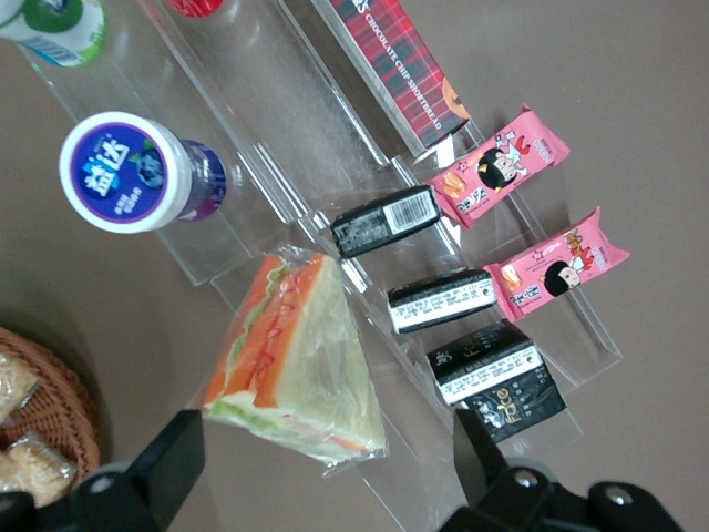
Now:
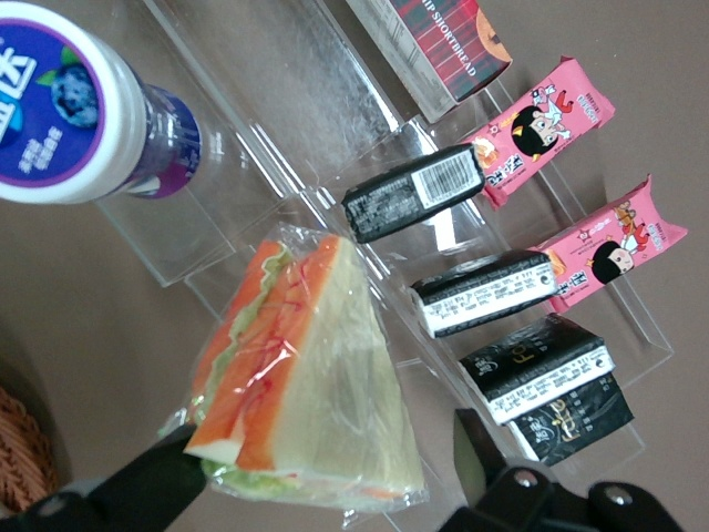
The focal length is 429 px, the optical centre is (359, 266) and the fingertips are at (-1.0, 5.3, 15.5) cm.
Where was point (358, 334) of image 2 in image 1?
[334, 328]
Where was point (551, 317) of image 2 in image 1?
[501, 322]
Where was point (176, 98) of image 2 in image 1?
[209, 150]
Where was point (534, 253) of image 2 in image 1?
[479, 271]
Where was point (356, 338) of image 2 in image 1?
[333, 331]
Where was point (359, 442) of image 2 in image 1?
[333, 402]
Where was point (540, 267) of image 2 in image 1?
[482, 282]
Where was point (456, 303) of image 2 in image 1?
[416, 307]
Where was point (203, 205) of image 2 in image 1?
[228, 222]
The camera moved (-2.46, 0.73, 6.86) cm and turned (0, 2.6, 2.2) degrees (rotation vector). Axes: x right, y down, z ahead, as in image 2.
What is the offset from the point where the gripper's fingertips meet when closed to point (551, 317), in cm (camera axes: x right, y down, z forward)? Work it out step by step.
Match in image 1: (501, 322)
Lens distortion: small
Without the rotation = (501, 322) rotated by (0, -2.6, -2.2) degrees = (482, 316)
Disparity in x = 482 - 551 = -69 px
Pixels from centre = 482 - 359 = 123 px
Depth = (focal length * move right - pixels from centre * move ahead) / disparity = (429 * (-2.46) - 123 * 6.86) / (-69) = (-1055.34 - 843.78) / (-69) = -1899.12 / (-69) = 27.5 cm
Right of the camera = (x - centre x) * depth / focal length = (551 - 359) * 27.5 / 429 = 12.3 cm
Down from the camera = (y - centre y) * depth / focal length = (317 - 266) * 27.5 / 429 = 3.3 cm
From the fingertips = (right, down, depth) - fingertips = (12.3, 3.3, 27.5) - (-1.0, 5.3, 15.5) = (13.3, -2.0, 12.0) cm
If I closed now, would that point be between the fingertips? no
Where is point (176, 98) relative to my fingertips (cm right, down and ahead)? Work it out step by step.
Match in image 1: (209, 150)
Lens distortion: small
Without the rotation = (209, 150) rotated by (0, -2.6, -2.2) degrees = (182, 154)
Disparity in y = 154 - 98 = 56 px
Pixels from centre = 154 - 266 = -112 px
Depth = (focal length * move down - pixels from centre * move ahead) / disparity = (429 * 0.73 - (-112) * 6.86) / 56 = (313.17 - (-768.32)) / 56 = 1081.49 / 56 = 19.3 cm
Right of the camera ≈ -8.3 cm
Down from the camera ≈ -7.7 cm
From the fingertips = (right, down, depth) - fingertips = (-8.3, -7.7, 19.3) - (-1.0, 5.3, 15.5) = (-7.3, -13.0, 3.8) cm
If I closed now, would that point be between the fingertips? no
